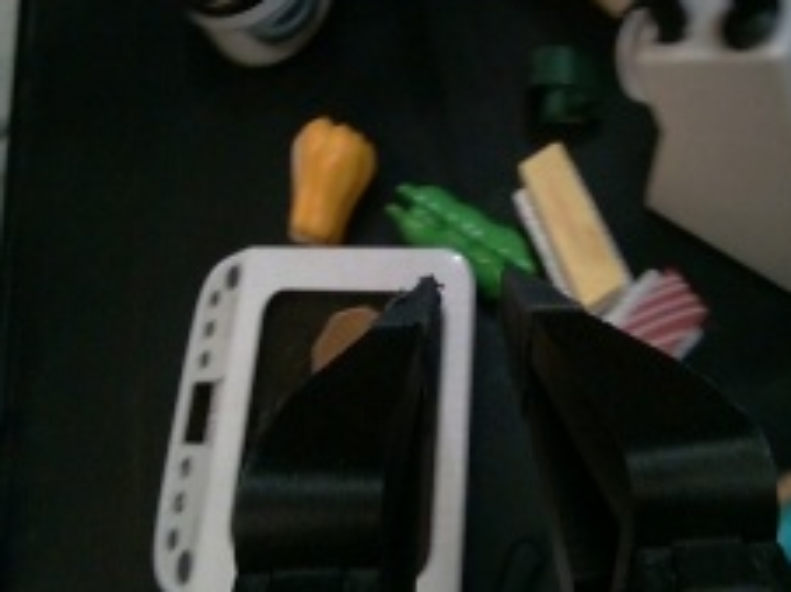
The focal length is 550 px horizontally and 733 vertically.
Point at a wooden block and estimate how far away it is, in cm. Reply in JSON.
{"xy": [596, 274], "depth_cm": 29.6}
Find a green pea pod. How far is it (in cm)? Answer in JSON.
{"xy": [425, 215], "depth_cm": 33.4}
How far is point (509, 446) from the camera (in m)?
0.309
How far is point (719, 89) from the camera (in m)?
0.245
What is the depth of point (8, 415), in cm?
37.4
